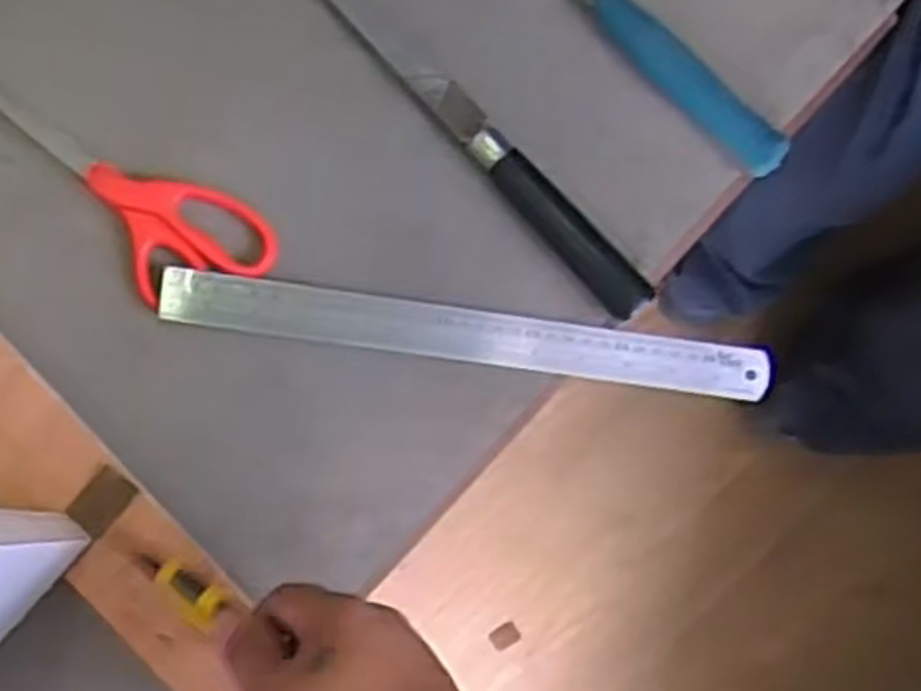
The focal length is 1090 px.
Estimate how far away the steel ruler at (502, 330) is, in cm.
58.9
